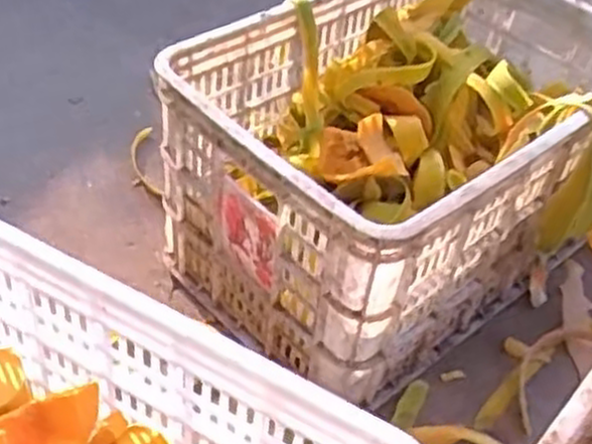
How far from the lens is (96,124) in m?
1.230

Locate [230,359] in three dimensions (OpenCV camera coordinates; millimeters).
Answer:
(-48, 100, 582)

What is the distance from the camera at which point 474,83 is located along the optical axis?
1025 millimetres

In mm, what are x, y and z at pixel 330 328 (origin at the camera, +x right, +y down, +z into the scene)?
(34, 107, 805)

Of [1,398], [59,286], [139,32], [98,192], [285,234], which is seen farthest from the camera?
[139,32]

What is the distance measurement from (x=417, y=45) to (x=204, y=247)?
1.201 feet

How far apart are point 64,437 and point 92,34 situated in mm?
892

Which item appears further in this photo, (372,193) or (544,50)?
(544,50)

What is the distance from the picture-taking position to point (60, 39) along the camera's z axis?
1.367 metres

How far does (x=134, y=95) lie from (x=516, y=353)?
2.292 feet

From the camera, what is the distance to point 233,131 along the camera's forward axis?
0.757m

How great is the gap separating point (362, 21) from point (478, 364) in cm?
46.3

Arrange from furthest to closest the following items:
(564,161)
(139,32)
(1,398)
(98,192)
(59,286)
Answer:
(139,32) → (98,192) → (564,161) → (1,398) → (59,286)

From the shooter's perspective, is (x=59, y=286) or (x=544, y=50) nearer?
(x=59, y=286)

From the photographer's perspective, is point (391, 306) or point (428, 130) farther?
point (428, 130)

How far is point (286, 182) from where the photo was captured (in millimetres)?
741

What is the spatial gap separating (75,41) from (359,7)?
57.3 cm

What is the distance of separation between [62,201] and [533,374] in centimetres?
64.5

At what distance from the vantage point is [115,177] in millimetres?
1140

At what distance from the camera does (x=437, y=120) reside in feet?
3.431

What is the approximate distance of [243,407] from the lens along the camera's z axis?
0.612m

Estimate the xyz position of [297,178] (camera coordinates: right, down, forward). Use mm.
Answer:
(1, -40, 732)

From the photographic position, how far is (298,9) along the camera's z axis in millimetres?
954
